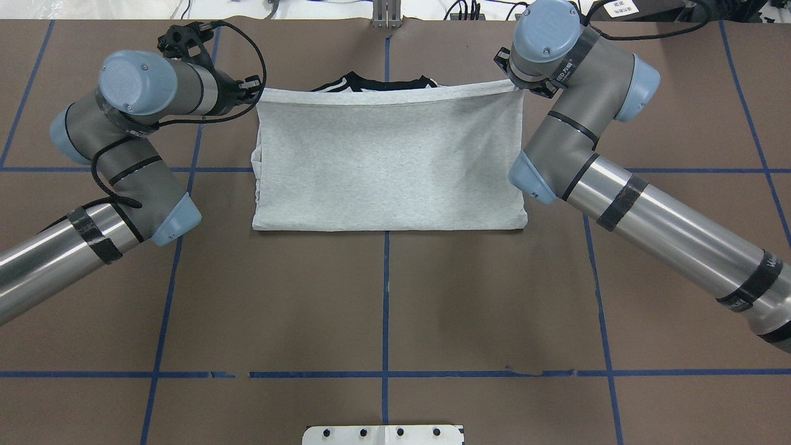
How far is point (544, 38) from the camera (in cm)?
53.4
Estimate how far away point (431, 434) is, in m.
0.71
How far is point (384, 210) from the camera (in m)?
0.85
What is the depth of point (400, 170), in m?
0.89
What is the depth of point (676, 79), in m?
0.98
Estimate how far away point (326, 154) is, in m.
0.90
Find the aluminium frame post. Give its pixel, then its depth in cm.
(386, 13), 99.1 cm
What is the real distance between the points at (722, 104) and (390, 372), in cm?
93.5
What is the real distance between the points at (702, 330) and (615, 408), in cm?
22.6
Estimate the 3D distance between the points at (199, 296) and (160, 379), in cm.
15.1
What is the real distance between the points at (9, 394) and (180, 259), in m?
0.34
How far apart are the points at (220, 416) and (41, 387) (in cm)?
31.2
